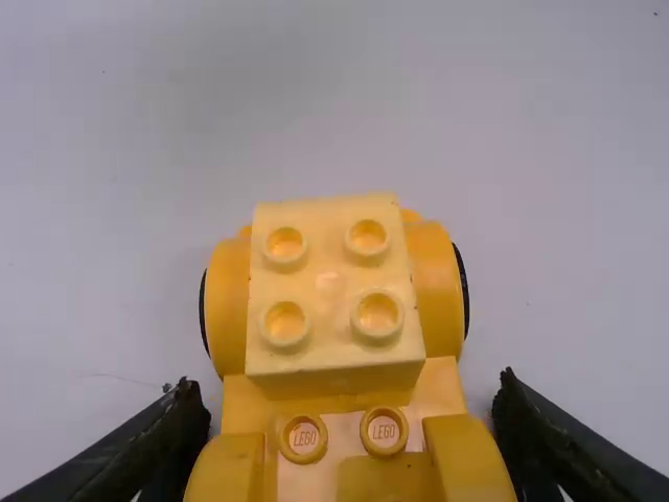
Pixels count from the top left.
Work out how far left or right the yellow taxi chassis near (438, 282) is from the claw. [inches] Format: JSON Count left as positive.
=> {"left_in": -0.8}
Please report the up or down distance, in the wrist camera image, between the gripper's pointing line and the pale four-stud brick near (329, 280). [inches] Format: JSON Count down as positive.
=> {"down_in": -1.3}
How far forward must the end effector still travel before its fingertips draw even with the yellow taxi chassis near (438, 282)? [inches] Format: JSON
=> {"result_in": 0.3}
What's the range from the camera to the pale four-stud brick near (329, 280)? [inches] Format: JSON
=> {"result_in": 3.1}
